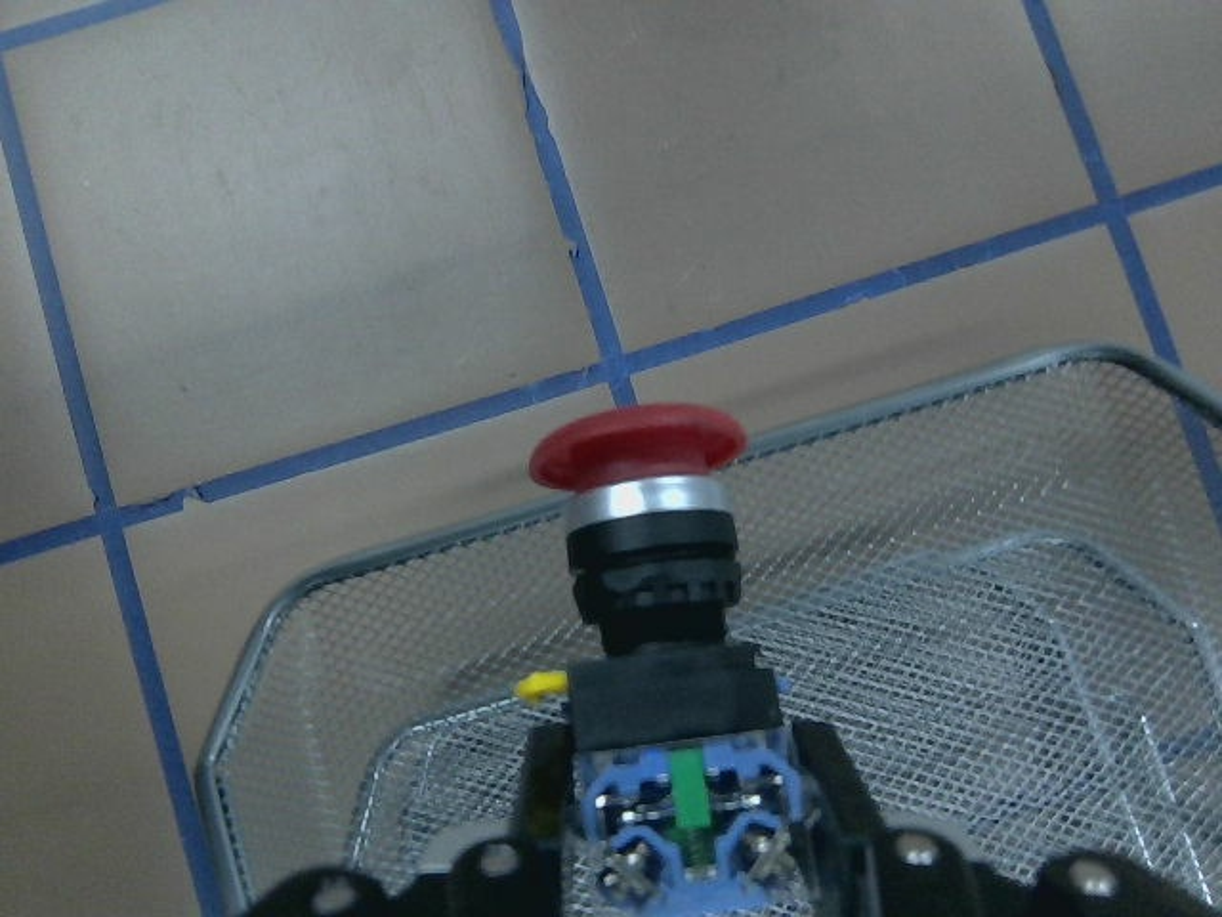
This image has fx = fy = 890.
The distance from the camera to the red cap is 6.3 inches.
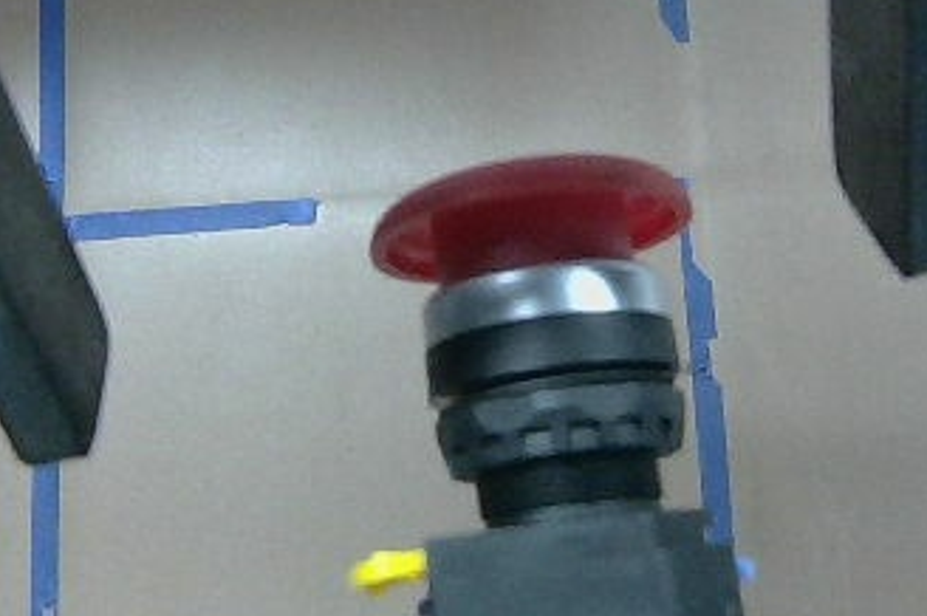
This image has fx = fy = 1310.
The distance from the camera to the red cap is 6.3 inches.
